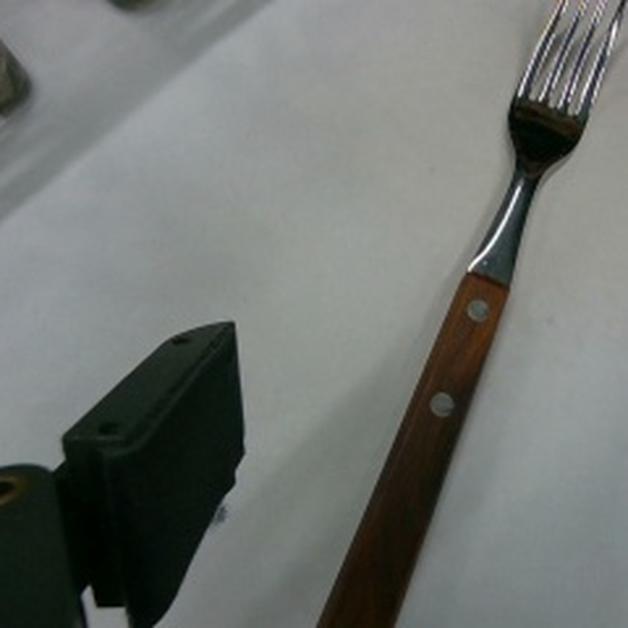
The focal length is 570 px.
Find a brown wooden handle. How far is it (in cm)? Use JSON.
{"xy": [370, 582], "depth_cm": 13.3}
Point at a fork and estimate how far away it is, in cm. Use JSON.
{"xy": [556, 92], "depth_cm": 18.1}
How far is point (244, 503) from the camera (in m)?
0.140
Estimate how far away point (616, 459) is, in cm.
15.0
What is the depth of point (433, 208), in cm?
16.7
